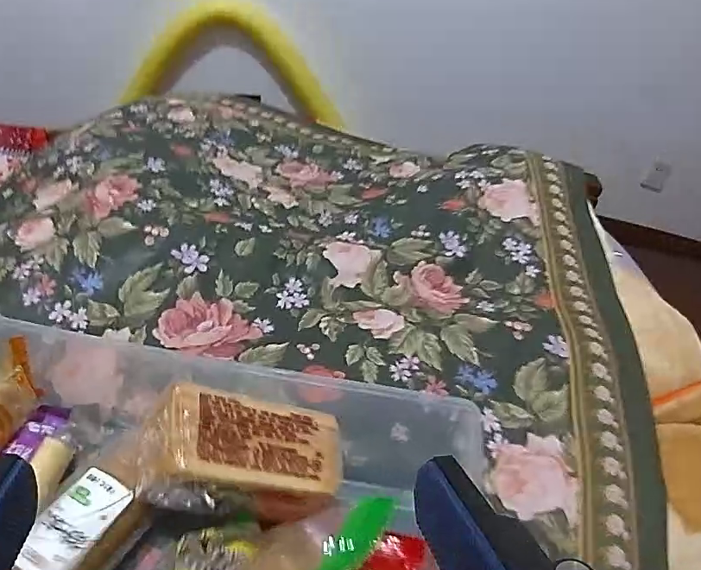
(1) How much greater is the camera distance to the surface at (212, 184) than to the surface at (382, 361)? Use mm. Roughly is fine.
Solution: Around 128 mm
(2) The surface at (645, 194) or the surface at (6, 68), farther from camera?
Solution: The surface at (645, 194)
(3) Which has the larger depth value, the surface at (457, 379) or the surface at (345, 223)?
Solution: The surface at (345, 223)
(4) Camera-to-surface at (75, 65) range? Use mm. Roughly is fine.
Solution: Around 1206 mm
